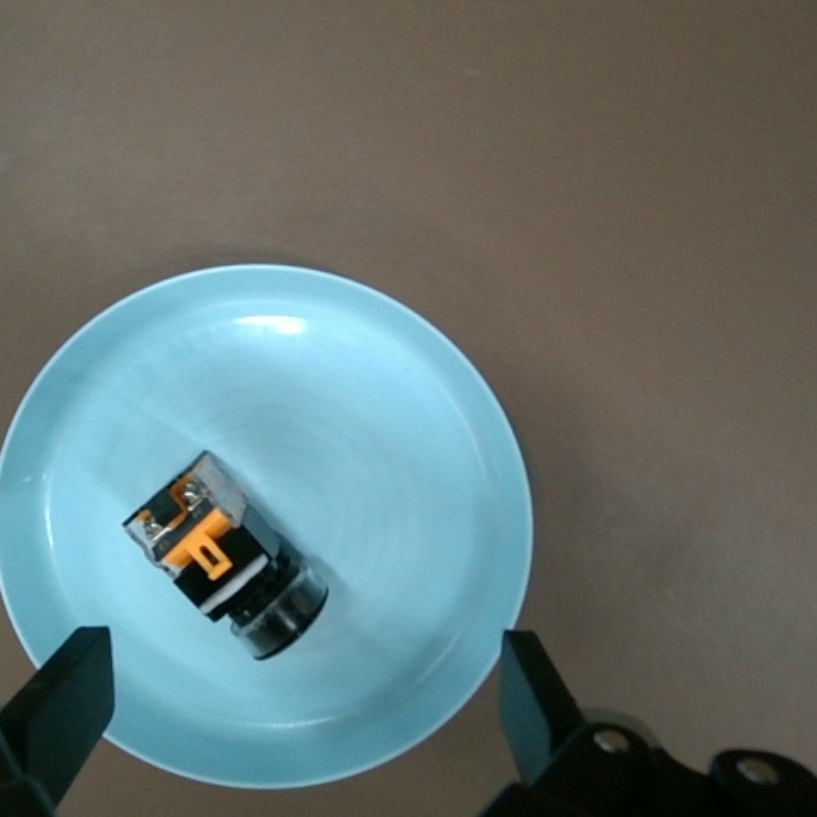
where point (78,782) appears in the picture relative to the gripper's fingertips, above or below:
below
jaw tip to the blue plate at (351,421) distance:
9.5 centimeters
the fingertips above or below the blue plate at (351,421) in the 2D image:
below
